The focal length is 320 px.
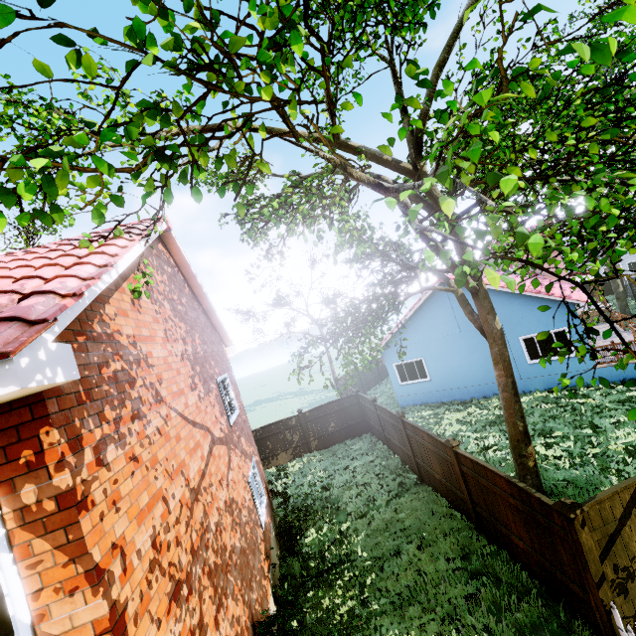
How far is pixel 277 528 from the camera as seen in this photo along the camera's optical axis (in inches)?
405

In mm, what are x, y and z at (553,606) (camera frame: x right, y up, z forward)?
(4391, -5394, 5941)

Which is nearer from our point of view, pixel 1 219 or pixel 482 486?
pixel 1 219

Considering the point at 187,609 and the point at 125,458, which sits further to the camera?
the point at 187,609

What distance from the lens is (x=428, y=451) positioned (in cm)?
991

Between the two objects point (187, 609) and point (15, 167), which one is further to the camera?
point (187, 609)

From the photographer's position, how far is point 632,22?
1221 millimetres

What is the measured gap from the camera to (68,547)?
249 centimetres

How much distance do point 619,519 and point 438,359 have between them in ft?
44.3

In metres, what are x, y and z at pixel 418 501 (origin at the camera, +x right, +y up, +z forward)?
(3.16, -5.74, 9.95)

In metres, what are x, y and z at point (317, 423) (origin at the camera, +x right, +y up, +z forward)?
(-0.03, -5.76, 17.31)

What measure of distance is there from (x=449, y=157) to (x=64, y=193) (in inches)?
202

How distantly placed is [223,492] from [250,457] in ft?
13.9

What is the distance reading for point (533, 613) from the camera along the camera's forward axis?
5.89 m

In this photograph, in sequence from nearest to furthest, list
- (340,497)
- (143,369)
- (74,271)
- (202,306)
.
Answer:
(74,271) < (143,369) < (202,306) < (340,497)

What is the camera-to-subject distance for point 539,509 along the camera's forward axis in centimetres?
560

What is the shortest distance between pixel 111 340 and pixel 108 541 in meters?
2.14

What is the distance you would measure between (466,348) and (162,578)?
673 inches

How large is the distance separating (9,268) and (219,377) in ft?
18.1

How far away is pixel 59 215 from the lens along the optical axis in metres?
2.24

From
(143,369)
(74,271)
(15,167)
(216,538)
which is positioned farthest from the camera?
(216,538)

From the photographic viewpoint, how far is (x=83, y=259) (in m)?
3.73

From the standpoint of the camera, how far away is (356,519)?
10430 millimetres
